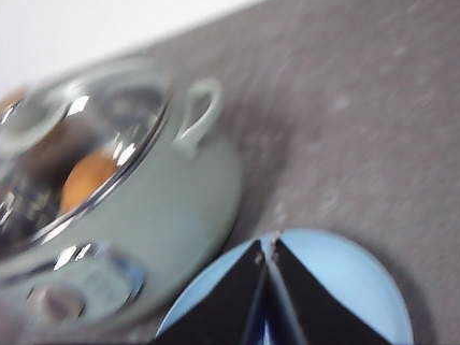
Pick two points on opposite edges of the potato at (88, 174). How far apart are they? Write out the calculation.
Actual span ≈ 6.0 cm
Edge pixels: (60, 202), (109, 155)
Apparent span = √((109 − 60)² + (202 − 155)²) = 68 px
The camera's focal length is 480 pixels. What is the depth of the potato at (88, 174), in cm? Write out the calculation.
Depth = focal length × actual span / apparent span = 480 × 6.0 / 68 = 42.4 cm
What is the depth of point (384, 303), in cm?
32.2
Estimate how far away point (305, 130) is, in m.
0.510
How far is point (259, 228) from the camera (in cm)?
44.4
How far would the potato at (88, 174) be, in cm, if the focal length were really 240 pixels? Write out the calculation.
Depth = focal length × actual span / apparent span = 240 × 6.0 / 68 = 21.2 cm
